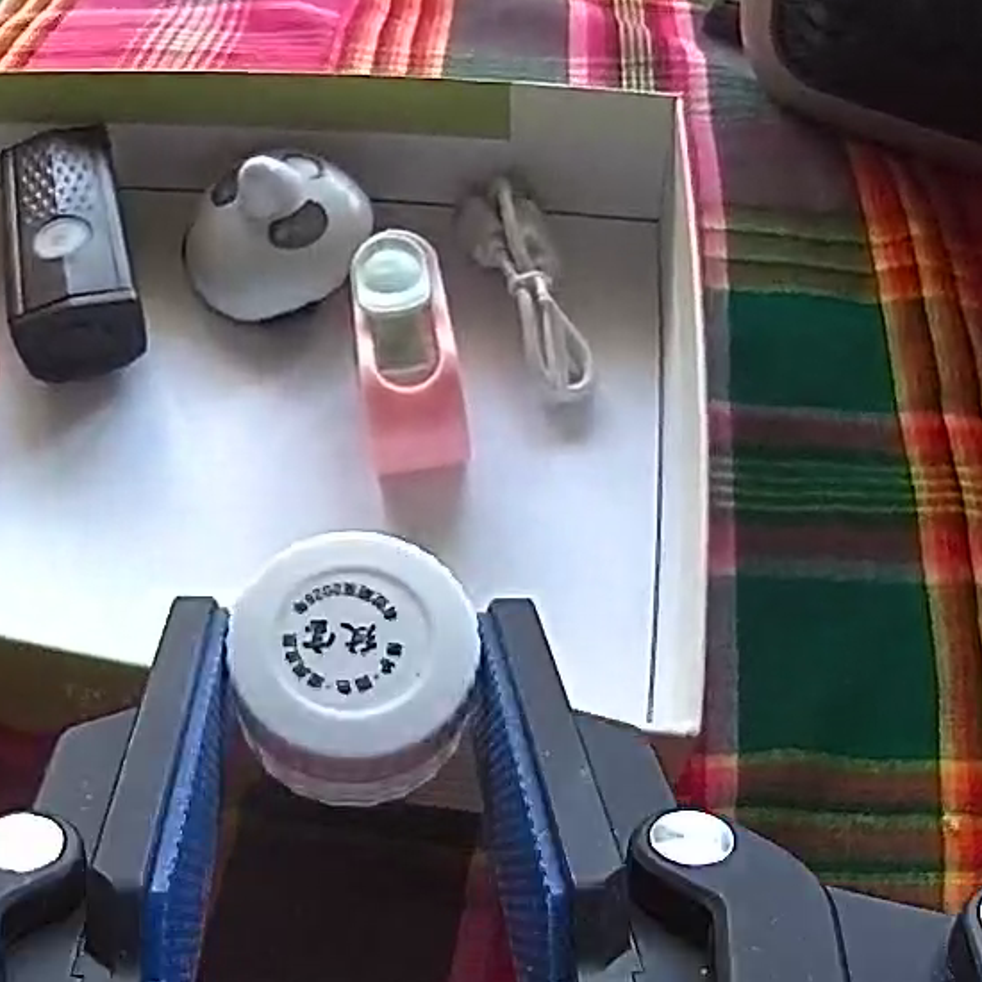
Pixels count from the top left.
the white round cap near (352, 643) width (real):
2.5 centimeters
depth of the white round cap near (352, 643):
11.2 centimeters
